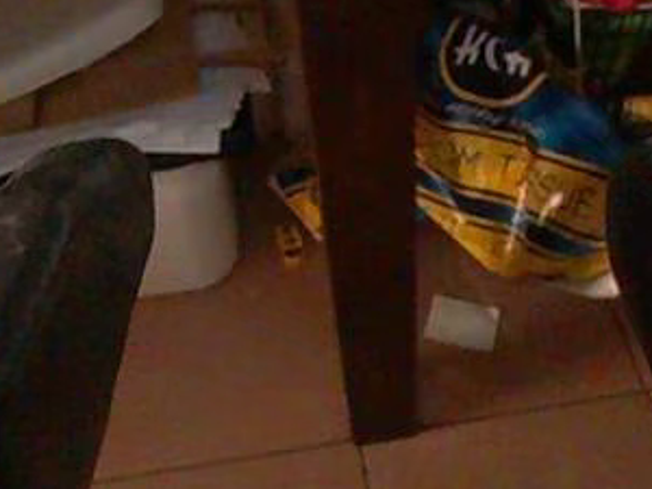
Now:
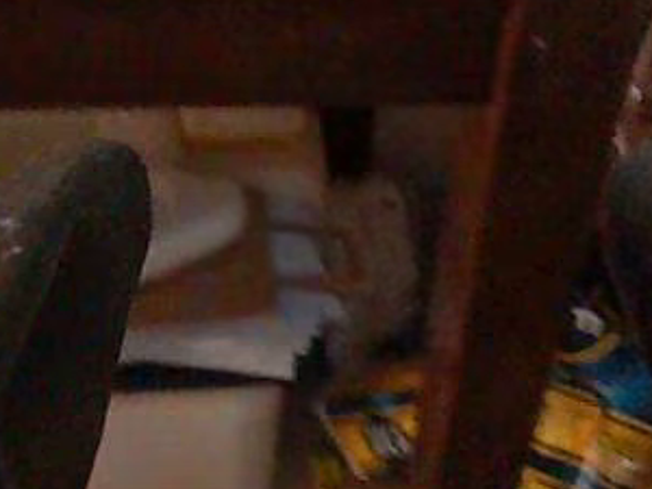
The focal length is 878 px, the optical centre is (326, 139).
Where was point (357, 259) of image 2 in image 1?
[285, 30]
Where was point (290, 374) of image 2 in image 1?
[217, 148]
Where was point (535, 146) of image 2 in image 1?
out of view
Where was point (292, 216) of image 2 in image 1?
out of view
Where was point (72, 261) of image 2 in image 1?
on the gripper
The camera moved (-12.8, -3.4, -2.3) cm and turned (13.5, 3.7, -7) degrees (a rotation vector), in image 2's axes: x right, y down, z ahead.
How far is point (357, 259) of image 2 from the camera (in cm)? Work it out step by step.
In image 1: (285, 30)
Lens distortion: small
Corrected for the turn = (285, 30) rotated by (-13.5, -3.7, 7) degrees = (229, 230)
Disparity in x = 229 - 357 = -128 px
Pixels from centre = 229 - 326 = -97 px
Depth = (focal length · move right - pixels from centre · move ahead) / disparity = (878 · (-12.8) - (-97) · (-2.3)) / (-128) = (-11238.4 - 223.1) / (-128) = -11461.5 / (-128) = 89.5 cm
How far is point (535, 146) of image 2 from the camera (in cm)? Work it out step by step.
In image 1: out of view, so can't triangulate
Depth ≈ 43.1 cm
